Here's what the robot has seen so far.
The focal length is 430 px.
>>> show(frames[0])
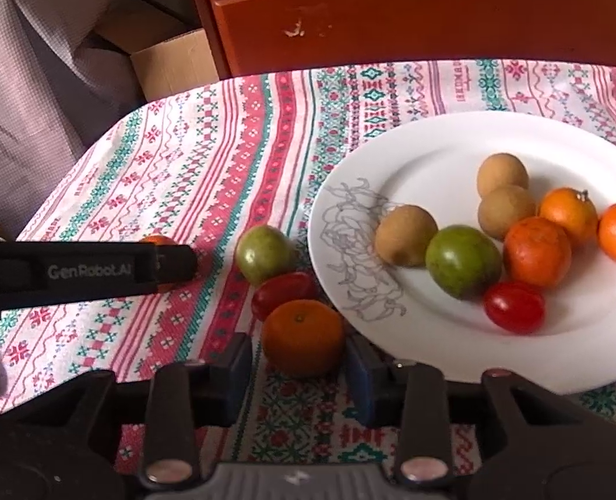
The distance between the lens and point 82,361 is 199 millimetres.
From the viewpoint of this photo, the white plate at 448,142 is 262 millimetres away.
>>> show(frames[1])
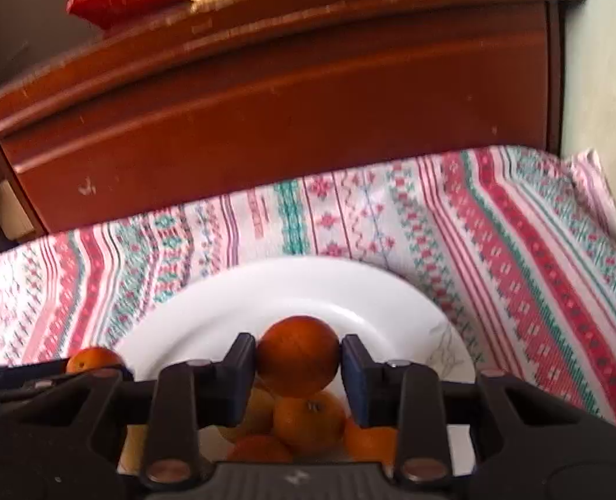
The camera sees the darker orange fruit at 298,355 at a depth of 130 millimetres.
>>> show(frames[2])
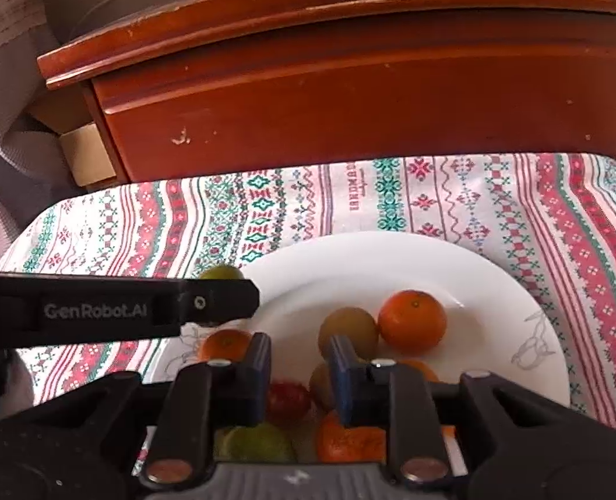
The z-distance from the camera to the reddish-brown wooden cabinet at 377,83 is 275 millimetres.
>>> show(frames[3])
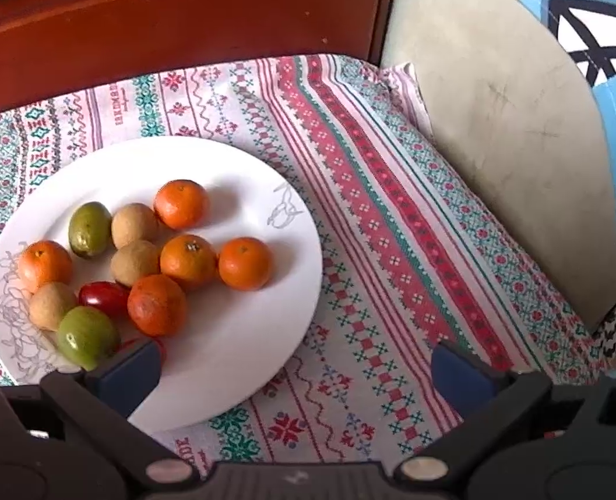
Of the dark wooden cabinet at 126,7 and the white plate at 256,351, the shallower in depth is the white plate.
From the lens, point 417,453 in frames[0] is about 62 millimetres away.
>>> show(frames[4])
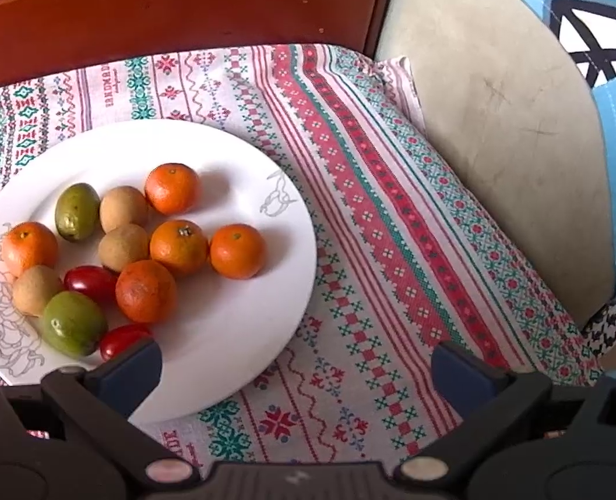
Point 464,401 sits 104 millimetres from the camera.
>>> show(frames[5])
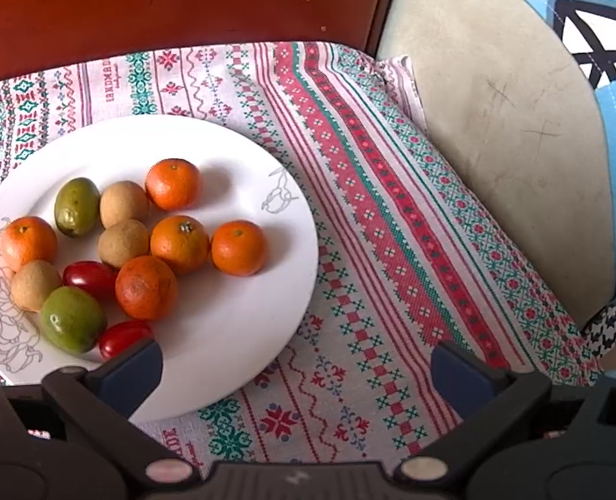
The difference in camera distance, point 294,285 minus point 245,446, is 42 millimetres.
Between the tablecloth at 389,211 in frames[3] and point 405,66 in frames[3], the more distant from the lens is point 405,66 in frames[3].
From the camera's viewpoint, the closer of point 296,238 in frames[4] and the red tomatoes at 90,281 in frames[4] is the red tomatoes at 90,281 in frames[4].
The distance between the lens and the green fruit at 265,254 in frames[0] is 203 millimetres.
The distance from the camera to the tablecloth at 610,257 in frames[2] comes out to 227 millimetres.
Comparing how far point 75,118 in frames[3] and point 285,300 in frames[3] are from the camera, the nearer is point 285,300 in frames[3].
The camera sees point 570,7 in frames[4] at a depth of 213 millimetres.
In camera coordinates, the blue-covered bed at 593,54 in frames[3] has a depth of 210 millimetres.
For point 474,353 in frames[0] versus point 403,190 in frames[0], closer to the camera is point 474,353 in frames[0].
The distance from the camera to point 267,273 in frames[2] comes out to 265 millimetres.
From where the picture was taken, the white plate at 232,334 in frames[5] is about 208 millimetres away.
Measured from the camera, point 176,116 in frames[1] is 277 millimetres away.
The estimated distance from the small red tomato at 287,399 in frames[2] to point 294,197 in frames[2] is 175 millimetres.
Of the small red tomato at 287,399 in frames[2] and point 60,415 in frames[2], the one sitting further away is the small red tomato at 287,399 in frames[2].
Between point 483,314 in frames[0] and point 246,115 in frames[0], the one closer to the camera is point 483,314 in frames[0].
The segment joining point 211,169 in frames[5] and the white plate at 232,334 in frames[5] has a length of 116 millimetres.
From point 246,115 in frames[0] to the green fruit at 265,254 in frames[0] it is 185 millimetres.
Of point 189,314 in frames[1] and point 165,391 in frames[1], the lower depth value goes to point 165,391 in frames[1].
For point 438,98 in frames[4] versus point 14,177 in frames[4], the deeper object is point 438,98 in frames[4].
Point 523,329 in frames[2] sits 197 millimetres from the camera.
